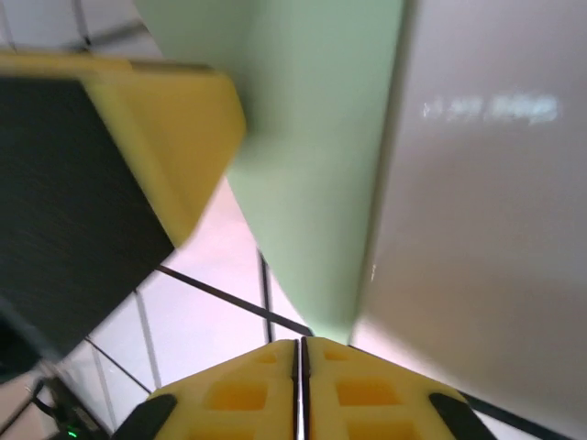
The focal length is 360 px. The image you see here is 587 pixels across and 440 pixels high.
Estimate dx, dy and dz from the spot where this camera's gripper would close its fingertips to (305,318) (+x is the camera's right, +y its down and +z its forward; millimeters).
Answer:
(2, -4, 24)

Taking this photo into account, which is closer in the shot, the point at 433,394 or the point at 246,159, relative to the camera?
the point at 433,394

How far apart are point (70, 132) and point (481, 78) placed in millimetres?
73

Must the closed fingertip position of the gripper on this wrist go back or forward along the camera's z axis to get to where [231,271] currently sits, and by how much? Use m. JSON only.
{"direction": "forward", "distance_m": 0.043}

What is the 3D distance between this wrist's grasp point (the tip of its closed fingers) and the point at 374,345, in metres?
0.023

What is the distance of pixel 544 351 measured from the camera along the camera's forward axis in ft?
0.242

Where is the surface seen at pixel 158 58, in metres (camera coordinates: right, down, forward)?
(-0.048, -0.059, 0.128)

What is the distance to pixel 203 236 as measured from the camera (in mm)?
141

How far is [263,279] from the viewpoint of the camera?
0.125m

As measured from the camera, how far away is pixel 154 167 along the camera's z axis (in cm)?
6.7

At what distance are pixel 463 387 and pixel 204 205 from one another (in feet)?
0.248

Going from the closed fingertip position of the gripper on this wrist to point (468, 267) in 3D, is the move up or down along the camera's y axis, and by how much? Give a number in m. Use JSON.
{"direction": "up", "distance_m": 0.025}

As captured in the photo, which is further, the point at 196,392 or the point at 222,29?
the point at 222,29

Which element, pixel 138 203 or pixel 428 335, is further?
pixel 428 335

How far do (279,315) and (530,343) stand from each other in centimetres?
7.4

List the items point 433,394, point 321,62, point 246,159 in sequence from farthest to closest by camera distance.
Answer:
point 246,159 > point 321,62 > point 433,394

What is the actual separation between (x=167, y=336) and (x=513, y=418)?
0.158 meters

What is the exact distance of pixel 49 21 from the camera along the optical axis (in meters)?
0.173

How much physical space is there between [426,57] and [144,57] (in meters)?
0.106

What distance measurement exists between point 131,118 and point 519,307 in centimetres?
8.4

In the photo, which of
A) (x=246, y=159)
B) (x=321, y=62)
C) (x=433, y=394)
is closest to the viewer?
(x=433, y=394)

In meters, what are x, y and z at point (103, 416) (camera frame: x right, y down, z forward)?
(-0.173, 0.176, 0.327)

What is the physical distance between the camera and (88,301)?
0.067 meters

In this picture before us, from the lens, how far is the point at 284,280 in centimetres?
11.8

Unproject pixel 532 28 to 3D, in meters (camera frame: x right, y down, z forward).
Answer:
(0.041, -0.033, 0.061)

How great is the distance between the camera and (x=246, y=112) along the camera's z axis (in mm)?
108

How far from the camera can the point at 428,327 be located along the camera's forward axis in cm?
8.9
